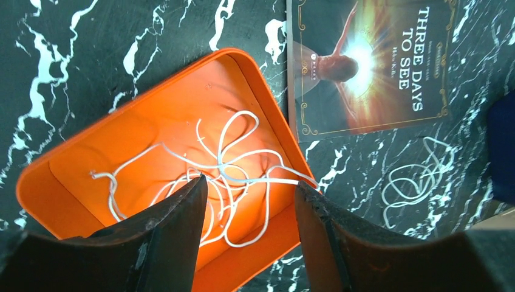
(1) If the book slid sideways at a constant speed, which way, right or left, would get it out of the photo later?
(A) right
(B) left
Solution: (B)
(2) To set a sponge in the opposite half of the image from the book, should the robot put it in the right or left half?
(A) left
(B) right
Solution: (A)
